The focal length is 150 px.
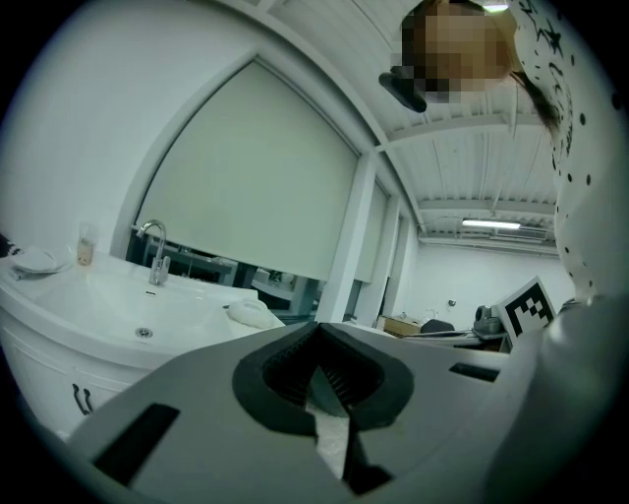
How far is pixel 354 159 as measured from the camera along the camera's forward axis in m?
1.618

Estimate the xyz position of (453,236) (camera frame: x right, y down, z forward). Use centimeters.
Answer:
(350.0, -34.8, 296.1)

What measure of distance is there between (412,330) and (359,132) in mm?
2377

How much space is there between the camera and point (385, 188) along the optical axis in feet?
7.155

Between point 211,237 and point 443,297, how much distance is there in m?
4.476

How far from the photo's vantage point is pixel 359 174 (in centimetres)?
161.0

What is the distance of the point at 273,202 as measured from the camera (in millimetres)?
1014

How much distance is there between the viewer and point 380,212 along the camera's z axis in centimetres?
219.5

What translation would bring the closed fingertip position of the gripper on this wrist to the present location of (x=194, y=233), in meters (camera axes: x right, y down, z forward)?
(-0.694, -0.147, 0.589)

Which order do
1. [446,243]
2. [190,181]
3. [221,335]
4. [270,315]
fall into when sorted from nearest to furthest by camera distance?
[221,335] < [270,315] < [190,181] < [446,243]

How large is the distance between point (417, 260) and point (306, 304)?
3392 millimetres

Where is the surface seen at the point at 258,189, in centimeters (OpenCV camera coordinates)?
(-38.4, -41.3, 92.8)

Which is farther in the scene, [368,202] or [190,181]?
[368,202]

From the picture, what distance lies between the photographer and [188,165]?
2.018ft

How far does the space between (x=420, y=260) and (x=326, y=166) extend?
3.610 m

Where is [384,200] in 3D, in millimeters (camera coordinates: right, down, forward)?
(1142, -830, 2259)

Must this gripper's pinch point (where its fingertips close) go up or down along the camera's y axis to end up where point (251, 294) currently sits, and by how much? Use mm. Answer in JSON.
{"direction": "down", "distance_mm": 191}

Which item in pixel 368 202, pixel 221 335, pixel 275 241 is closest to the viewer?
pixel 221 335

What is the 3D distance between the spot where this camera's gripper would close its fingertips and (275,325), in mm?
520

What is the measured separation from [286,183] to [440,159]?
7.124 ft

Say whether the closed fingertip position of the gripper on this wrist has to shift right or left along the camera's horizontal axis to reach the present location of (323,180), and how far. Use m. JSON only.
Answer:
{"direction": "right", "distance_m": 0.068}

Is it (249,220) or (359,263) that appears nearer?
(249,220)

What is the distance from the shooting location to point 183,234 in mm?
658

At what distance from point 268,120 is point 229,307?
125.8 centimetres

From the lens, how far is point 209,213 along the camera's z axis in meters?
0.744

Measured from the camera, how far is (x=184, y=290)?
0.508 metres
